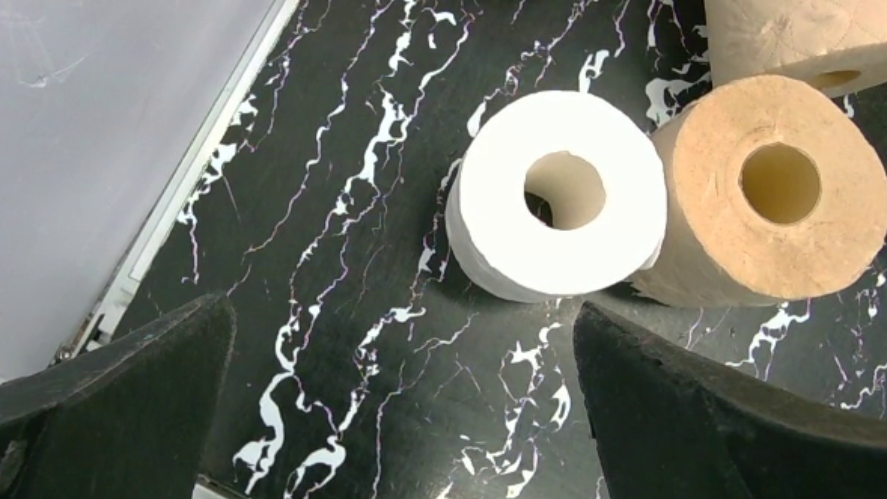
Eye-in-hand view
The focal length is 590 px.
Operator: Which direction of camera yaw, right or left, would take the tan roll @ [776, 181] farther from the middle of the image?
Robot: left
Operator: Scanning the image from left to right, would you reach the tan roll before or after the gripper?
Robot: after
